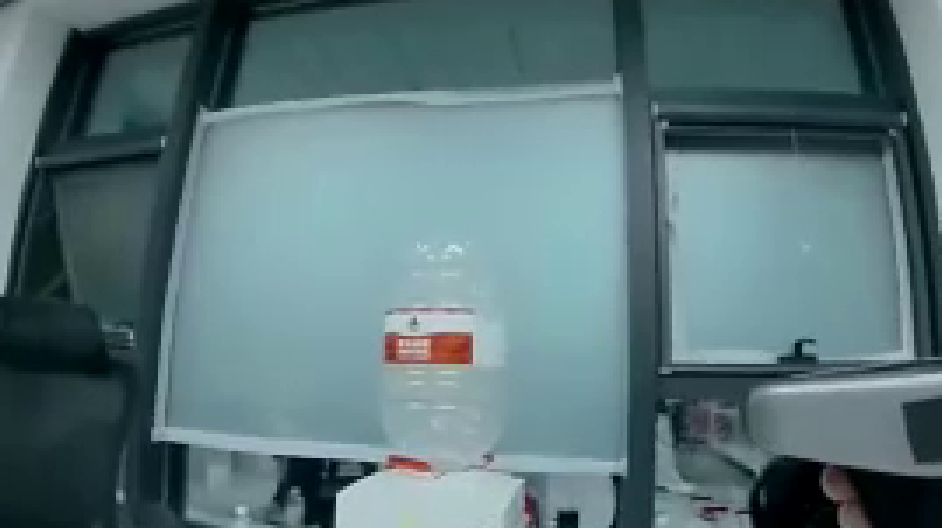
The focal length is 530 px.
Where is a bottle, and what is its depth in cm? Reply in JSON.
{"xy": [439, 330], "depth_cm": 92.0}
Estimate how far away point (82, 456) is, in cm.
110.1
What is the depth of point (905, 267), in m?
1.384
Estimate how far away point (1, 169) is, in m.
1.785
